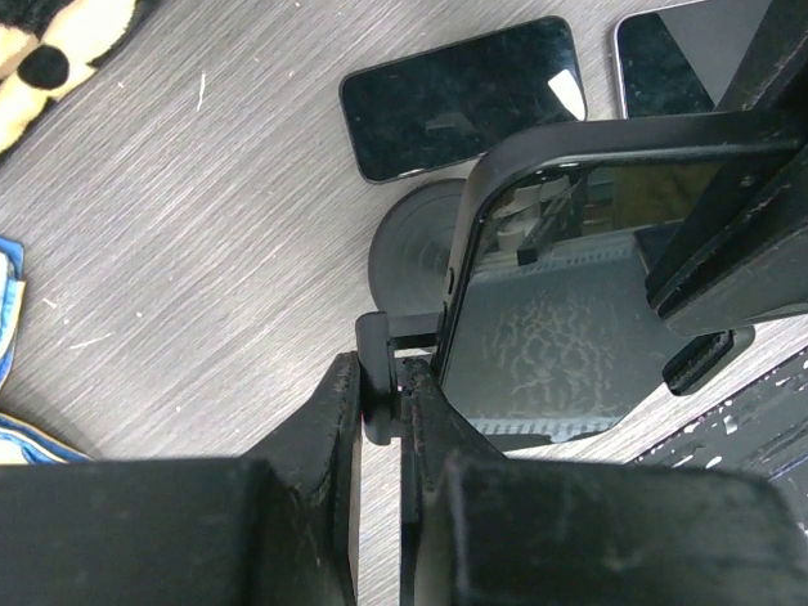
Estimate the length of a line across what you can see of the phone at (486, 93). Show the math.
Real size ≈ 14.7 cm
Endpoints: (350, 133), (578, 68)
Size in the image = √((578 - 350)² + (133 - 68)²) = 237 px
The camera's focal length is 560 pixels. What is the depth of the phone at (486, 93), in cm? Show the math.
Distance = focal length × real size / size in the image = 560 × 14.7 / 237 = 34.7 cm
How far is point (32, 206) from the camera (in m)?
0.388
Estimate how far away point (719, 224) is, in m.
0.094
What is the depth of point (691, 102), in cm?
33.5
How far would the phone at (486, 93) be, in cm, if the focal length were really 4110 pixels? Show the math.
Distance = focal length × real size / size in the image = 4110 × 14.7 / 237 = 254.9 cm
